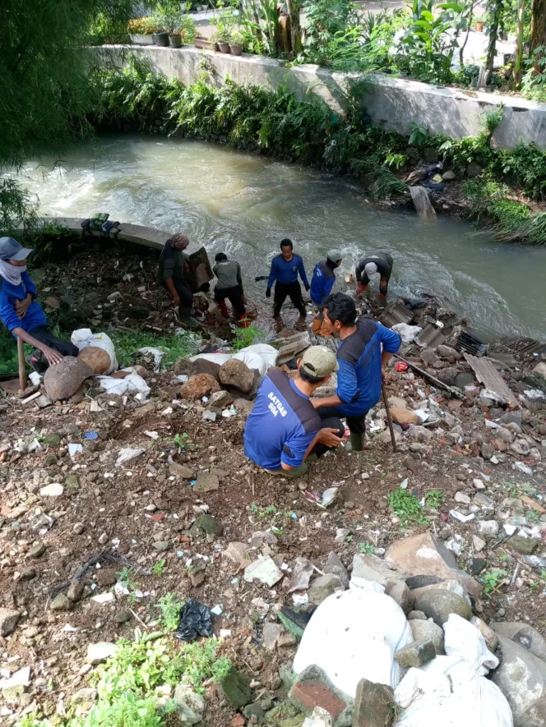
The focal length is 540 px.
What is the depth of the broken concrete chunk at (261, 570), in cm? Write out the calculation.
Opposite edges: (245, 581), (273, 560)
Physical size: about 21.1 cm
Size in the image = sqrt((273 - 245)^2 + (581 - 560)^2) = 35 px
Distance = focal length * physical size / size in the image = 540 * 21.1 / 35 = 325.5 cm
